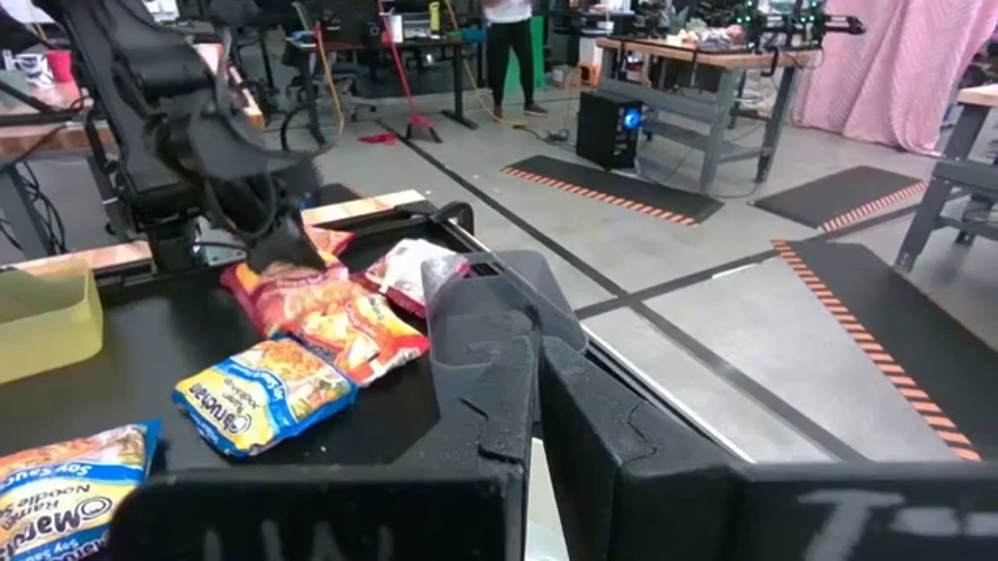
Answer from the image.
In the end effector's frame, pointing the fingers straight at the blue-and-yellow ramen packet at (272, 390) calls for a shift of 211 millimeters to the left and 199 millimeters down.
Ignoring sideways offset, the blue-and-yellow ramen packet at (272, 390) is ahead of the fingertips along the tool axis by 297 millimeters.
